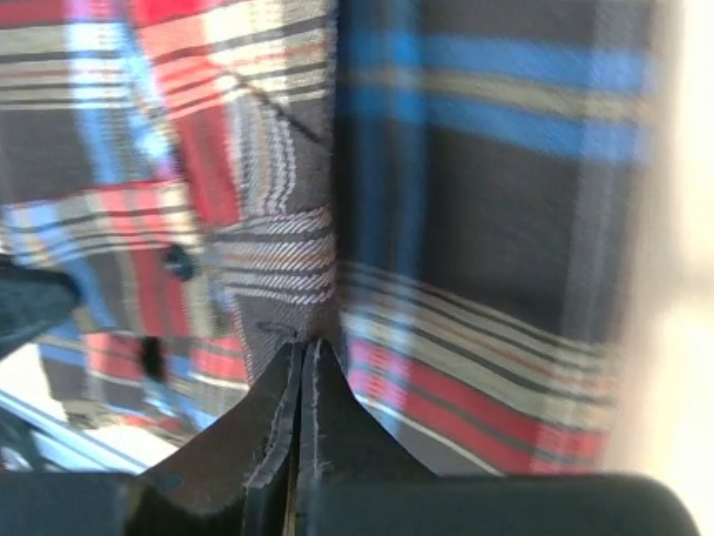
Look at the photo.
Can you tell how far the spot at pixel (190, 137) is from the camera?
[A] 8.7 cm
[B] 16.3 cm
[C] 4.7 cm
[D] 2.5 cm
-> B
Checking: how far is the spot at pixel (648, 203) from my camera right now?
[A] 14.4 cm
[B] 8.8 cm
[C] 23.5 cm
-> A
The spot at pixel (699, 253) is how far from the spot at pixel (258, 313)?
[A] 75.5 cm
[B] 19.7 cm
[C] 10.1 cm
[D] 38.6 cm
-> C
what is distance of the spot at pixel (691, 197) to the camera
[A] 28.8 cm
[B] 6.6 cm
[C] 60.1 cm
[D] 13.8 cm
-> D
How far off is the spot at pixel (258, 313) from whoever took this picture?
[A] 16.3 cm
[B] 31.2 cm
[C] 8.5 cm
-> A
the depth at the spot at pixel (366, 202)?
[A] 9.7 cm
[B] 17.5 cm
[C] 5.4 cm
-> B
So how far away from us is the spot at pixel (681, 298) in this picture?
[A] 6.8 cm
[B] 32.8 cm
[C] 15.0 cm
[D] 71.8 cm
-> C
